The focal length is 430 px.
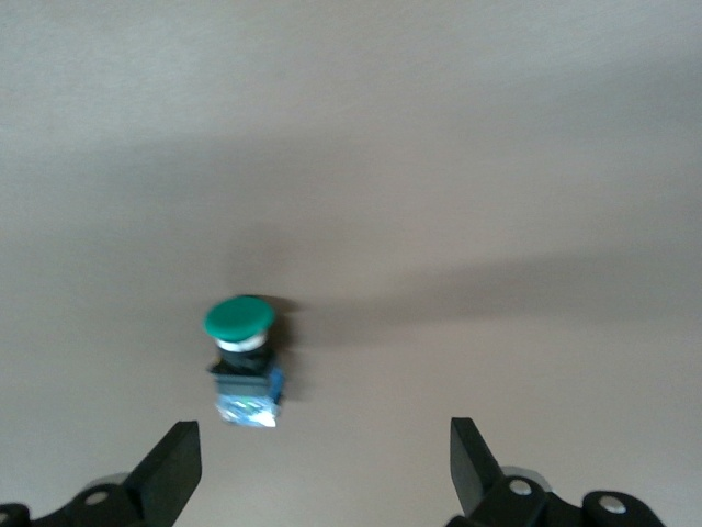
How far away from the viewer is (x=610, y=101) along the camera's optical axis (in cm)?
20.1

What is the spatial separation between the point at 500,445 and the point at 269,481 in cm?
17.4

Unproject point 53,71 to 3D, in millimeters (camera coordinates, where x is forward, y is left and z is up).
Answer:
(216, 154, 100)

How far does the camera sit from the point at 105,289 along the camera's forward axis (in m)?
0.266

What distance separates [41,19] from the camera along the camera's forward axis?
0.206 meters

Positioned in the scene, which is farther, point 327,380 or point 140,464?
point 327,380

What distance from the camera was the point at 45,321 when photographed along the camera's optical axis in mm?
279

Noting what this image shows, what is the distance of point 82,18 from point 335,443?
0.951 ft

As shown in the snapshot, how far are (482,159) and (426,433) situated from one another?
185 millimetres

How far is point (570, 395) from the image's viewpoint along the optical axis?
270 millimetres

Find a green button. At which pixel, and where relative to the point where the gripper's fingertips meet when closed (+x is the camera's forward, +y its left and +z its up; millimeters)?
[244, 363], offset (82, 54, 7)

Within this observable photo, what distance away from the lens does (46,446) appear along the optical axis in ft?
1.073

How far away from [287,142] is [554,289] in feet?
0.554

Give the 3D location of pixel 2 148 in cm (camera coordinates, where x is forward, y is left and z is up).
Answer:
(23.4, 19.5, 6.6)

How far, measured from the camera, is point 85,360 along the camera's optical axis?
290 millimetres

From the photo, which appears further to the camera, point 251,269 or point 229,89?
point 251,269

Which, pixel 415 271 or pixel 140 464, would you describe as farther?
pixel 415 271

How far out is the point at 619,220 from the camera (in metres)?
0.223
